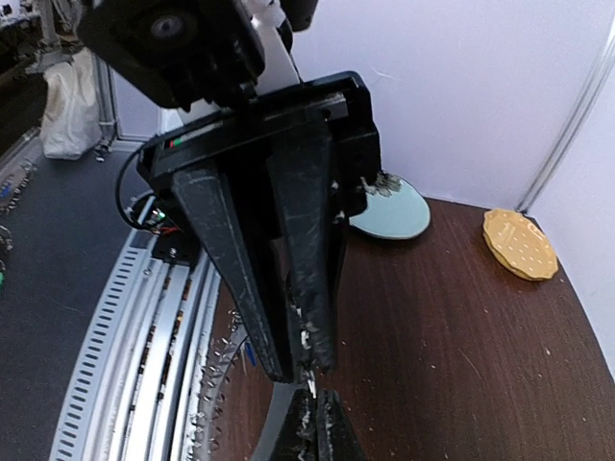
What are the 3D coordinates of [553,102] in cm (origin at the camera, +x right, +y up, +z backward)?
(53.5, 27.8, -54.8)

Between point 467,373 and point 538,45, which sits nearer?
point 467,373

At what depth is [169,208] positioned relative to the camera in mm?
130

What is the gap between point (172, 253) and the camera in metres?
0.423

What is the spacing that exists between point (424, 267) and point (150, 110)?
0.597m

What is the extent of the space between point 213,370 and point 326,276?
304 mm

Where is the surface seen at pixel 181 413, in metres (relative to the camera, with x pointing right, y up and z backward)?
(-0.139, -0.199, -0.292)

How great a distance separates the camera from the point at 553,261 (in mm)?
553

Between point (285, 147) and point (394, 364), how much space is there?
0.357 metres

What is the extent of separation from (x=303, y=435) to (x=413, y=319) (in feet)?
1.317

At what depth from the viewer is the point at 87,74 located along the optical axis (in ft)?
1.661

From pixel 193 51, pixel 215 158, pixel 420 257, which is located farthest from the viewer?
pixel 420 257

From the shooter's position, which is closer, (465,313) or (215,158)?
(215,158)

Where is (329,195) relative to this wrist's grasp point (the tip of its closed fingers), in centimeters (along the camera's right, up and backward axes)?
(0.4, 6.5, -0.9)

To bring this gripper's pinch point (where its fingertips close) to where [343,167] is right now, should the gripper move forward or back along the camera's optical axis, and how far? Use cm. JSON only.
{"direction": "forward", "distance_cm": 4.8}

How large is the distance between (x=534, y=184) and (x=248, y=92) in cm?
83.1

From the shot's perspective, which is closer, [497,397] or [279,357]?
[279,357]

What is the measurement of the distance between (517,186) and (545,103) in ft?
0.757

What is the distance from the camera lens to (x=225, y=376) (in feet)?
1.094

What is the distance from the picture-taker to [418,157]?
0.667 meters

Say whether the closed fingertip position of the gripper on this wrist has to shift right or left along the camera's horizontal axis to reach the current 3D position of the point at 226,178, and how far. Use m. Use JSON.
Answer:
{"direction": "left", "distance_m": 0.030}

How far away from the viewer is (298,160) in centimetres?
10.3

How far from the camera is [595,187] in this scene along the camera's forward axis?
514 millimetres

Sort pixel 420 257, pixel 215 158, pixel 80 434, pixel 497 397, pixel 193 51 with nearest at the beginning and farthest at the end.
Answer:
pixel 193 51
pixel 215 158
pixel 80 434
pixel 497 397
pixel 420 257

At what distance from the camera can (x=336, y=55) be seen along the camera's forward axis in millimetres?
526

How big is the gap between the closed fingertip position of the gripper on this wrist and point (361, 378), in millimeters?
301

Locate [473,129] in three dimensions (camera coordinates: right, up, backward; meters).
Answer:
(0.342, 0.209, -0.612)
